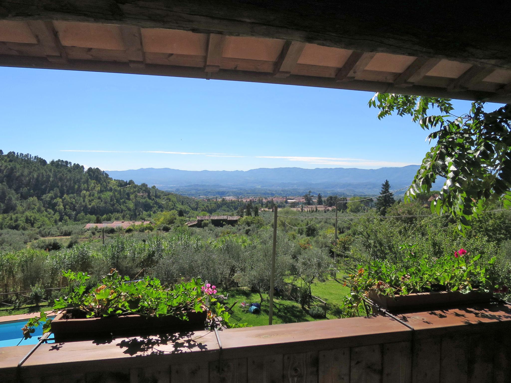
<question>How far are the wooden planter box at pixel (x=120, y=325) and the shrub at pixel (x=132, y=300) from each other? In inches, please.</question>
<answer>Around 3.8 in, point to point.</answer>
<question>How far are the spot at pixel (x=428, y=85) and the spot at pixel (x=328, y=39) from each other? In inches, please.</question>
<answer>Around 22.9 in, point to point.</answer>
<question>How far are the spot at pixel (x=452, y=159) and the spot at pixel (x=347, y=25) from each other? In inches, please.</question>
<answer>Around 27.3 in, point to point.</answer>
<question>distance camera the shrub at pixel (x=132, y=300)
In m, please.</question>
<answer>Roughly 1.324 m from the viewpoint.</answer>
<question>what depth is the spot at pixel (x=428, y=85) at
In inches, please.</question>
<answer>The camera is 56.4 in from the spot at pixel (x=428, y=85).</answer>
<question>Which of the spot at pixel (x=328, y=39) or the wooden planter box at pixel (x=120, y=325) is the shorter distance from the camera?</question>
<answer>Looks like the spot at pixel (x=328, y=39).</answer>
